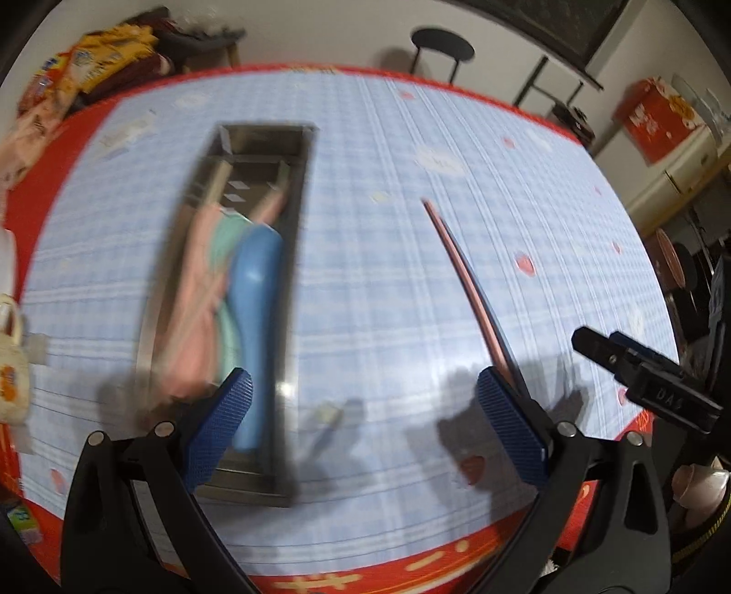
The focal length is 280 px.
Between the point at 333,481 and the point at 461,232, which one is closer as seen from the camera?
the point at 333,481

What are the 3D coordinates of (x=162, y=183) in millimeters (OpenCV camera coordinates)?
(-201, -109, 210)

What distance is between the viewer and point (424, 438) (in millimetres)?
175

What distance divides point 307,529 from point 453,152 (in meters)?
0.41

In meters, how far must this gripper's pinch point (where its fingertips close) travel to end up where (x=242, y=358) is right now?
0.07

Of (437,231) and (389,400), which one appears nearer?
(389,400)

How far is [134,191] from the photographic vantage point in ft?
0.66

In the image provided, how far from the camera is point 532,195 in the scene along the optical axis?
32.0 cm

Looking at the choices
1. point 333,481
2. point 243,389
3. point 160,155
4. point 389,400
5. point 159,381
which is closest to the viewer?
point 243,389

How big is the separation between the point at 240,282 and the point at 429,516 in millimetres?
208

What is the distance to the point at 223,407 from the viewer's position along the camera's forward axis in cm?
8.2

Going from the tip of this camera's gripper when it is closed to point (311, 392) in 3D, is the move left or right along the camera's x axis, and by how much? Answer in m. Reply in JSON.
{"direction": "left", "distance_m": 0.035}

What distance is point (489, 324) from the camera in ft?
0.71

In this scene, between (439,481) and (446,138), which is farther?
(446,138)

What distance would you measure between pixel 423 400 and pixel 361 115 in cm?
32.8

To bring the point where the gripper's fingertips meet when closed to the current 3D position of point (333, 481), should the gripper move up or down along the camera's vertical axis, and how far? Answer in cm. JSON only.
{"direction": "down", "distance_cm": 8.7}

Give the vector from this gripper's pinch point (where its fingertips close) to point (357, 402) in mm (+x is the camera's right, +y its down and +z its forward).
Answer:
(-5, 37, 47)

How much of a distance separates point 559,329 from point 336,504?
26.0 cm

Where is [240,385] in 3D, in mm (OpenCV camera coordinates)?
(-49, 36, 98)

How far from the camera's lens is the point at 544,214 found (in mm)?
310

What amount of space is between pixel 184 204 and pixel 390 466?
0.23 metres

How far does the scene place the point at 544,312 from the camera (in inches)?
9.57

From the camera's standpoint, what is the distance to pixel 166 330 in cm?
14.4

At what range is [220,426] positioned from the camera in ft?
0.26

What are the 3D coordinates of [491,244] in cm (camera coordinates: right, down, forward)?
(12.6, -4.9, 26.0)

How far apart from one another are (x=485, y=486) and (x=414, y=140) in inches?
14.35

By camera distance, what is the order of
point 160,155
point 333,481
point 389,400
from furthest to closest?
point 160,155, point 389,400, point 333,481
